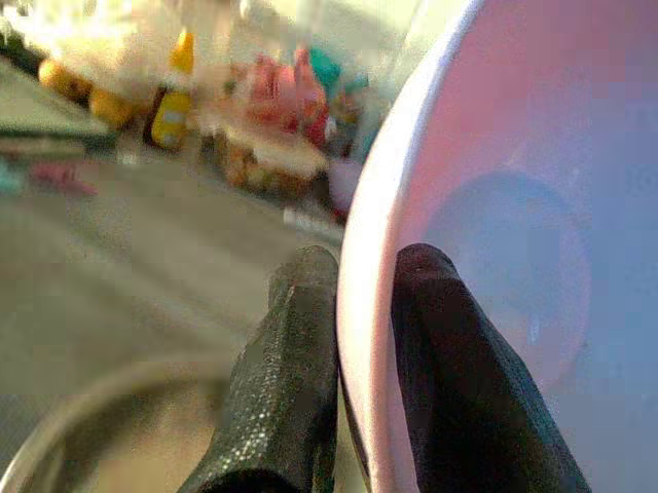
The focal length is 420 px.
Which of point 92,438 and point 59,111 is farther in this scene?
point 59,111

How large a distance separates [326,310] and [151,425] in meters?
0.14

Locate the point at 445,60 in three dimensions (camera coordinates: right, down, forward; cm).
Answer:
(1.7, -2.7, 6.2)

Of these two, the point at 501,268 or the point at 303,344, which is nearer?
the point at 303,344

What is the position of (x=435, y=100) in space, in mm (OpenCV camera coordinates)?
(16, -21, 61)

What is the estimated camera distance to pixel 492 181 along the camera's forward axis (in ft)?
0.41

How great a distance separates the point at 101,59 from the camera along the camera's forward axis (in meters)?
0.51

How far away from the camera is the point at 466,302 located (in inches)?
2.70

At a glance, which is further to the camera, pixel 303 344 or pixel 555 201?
pixel 555 201

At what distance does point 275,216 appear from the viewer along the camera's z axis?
1.519 feet

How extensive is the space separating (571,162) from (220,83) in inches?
20.43

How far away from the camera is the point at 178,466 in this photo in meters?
0.16

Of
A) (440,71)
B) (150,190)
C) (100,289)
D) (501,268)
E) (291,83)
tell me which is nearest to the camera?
(440,71)

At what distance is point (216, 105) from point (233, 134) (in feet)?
0.25

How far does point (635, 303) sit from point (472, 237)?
68 millimetres

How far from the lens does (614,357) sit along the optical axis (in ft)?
0.46

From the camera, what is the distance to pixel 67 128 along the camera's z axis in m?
0.41

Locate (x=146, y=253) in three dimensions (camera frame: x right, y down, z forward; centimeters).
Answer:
(-13.3, 0.9, 30.4)

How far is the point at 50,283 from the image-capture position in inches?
9.46

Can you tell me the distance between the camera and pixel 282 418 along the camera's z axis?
0.177 ft

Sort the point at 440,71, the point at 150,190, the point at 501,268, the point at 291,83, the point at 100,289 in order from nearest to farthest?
the point at 440,71 → the point at 501,268 → the point at 100,289 → the point at 150,190 → the point at 291,83

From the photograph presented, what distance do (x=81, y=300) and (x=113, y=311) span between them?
19 millimetres

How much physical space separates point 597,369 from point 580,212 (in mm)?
54
